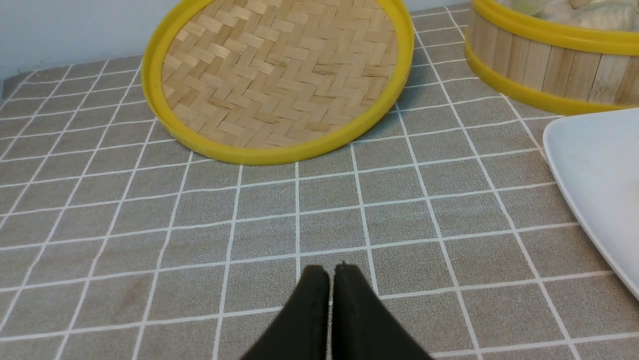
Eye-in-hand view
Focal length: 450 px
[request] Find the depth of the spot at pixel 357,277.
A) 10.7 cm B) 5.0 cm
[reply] A) 10.7 cm
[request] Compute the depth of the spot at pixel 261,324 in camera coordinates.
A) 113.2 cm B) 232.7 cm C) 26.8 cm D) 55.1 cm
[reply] C) 26.8 cm
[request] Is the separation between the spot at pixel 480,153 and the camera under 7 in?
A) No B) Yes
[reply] A) No
